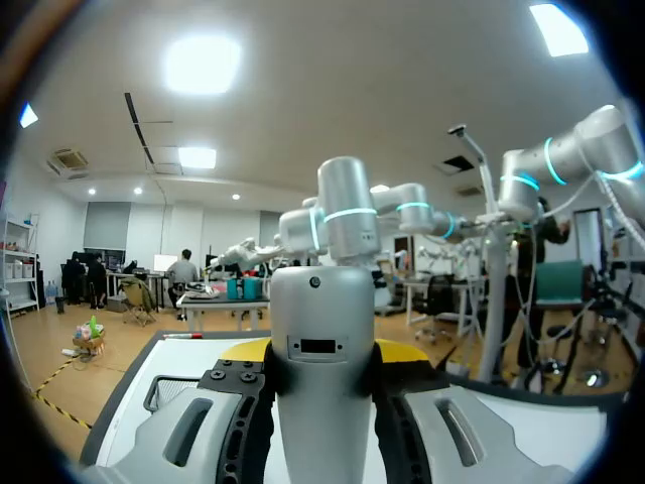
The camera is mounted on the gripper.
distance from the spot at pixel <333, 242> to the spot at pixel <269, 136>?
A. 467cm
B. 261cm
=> B.
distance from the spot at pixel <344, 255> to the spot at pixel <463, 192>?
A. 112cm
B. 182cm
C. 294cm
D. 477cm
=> D.
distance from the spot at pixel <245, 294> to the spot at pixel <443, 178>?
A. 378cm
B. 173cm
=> A.
